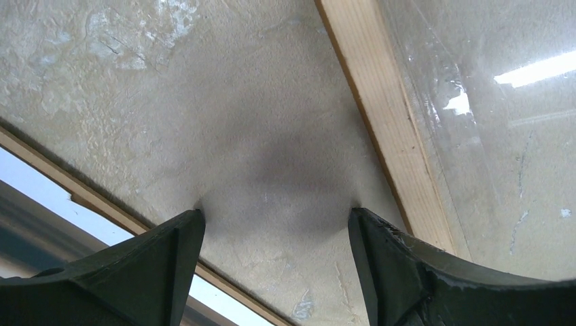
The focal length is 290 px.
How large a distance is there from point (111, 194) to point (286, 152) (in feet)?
0.295

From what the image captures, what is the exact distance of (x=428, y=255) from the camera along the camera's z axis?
85 millimetres

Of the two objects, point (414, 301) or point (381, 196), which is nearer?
point (414, 301)

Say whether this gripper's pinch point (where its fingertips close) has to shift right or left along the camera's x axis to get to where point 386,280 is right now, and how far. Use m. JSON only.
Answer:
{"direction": "right", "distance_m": 0.041}

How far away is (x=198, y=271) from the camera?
0.528ft

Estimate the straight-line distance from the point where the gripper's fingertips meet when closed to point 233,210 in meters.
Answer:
0.022

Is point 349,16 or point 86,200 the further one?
point 86,200

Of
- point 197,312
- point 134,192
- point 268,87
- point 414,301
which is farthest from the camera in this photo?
point 197,312

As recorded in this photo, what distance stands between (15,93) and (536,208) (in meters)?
0.251

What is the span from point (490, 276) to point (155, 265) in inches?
3.80

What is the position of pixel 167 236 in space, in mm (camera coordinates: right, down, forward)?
(-45, 26, 106)

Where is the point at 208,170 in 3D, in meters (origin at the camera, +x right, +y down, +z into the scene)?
(-0.040, 0.002, 0.138)

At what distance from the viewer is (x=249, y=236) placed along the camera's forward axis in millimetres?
156

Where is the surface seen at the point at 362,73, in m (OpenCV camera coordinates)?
(0.026, -0.035, 0.110)

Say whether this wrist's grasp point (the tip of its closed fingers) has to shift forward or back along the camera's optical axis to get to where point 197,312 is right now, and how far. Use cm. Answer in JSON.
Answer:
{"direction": "forward", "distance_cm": 2.9}

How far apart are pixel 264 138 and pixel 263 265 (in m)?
0.077

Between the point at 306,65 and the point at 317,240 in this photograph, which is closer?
the point at 306,65

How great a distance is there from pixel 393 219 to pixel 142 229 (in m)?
0.130

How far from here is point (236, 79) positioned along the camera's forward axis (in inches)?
4.73

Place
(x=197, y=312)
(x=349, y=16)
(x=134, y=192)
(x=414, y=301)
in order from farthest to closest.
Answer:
(x=197, y=312) > (x=134, y=192) > (x=349, y=16) > (x=414, y=301)

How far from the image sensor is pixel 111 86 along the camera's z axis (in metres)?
0.120

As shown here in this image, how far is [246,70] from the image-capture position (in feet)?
0.389

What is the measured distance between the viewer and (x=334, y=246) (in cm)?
16.0

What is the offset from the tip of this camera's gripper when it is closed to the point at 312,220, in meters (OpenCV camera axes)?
(0.018, 0.003, 0.004)

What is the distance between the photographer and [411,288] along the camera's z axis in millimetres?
82

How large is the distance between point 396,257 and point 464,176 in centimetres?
7.5

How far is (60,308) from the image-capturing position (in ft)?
0.190
